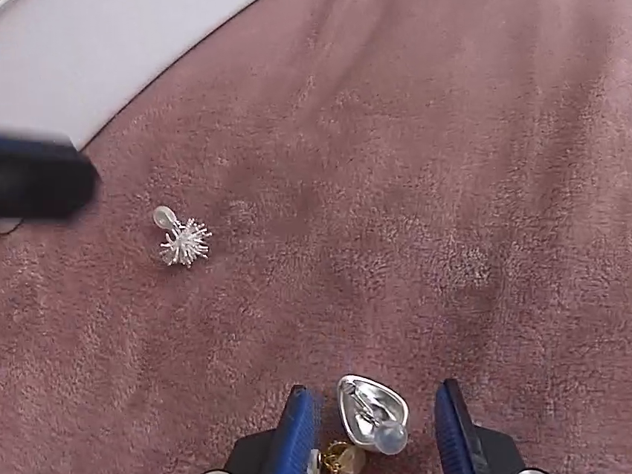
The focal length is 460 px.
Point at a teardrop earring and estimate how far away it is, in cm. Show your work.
Pixel: (372, 412)
Opposite edges: (371, 452), (373, 380)
Size in pixels = √((373 − 371)² + (452 − 380)²) = 72 px
True size ≈ 2.1 cm
Distance = focal length × true size / size in pixels = 460 × 2.1 / 72 = 13.4 cm
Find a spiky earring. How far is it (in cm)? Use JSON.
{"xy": [184, 243], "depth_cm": 16.4}
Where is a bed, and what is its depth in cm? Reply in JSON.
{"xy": [599, 154], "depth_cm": 16.1}
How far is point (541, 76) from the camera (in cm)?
18.2
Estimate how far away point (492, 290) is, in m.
0.144
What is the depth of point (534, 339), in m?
0.135
